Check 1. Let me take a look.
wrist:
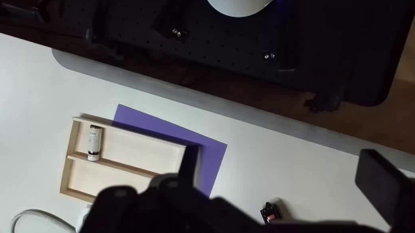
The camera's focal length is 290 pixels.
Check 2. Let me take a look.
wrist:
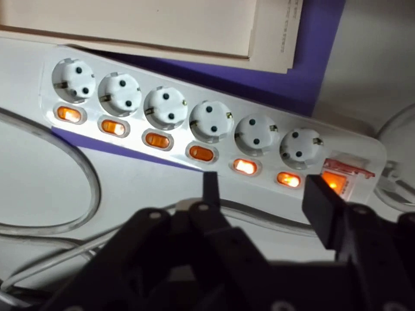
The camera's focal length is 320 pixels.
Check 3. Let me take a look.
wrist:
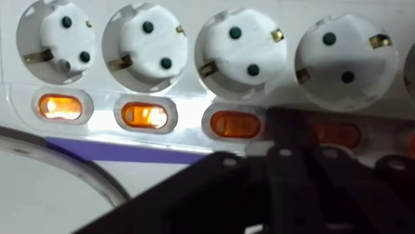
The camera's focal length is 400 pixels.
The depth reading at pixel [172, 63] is nineteen centimetres.
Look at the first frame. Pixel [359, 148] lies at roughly fifty-eight centimetres from the camera.
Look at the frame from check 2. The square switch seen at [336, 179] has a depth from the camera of twenty-nine centimetres.
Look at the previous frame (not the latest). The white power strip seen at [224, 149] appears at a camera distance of twenty-nine centimetres.
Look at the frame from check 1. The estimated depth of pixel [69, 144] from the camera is sixty-six centimetres.
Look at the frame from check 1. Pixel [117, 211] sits ten centimetres from the camera.
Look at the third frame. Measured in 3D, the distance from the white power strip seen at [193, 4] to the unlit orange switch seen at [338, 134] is eight centimetres.
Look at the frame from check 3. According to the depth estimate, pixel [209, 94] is seventeen centimetres from the camera.
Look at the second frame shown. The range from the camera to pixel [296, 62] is thirty centimetres.
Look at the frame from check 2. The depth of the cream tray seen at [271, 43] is twenty-seven centimetres.
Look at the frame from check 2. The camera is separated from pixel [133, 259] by nine centimetres.
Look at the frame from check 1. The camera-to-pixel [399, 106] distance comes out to one hundred thirty-four centimetres.
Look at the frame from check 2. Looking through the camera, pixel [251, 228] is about thirty-five centimetres away.
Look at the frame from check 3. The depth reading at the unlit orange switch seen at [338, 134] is seventeen centimetres.
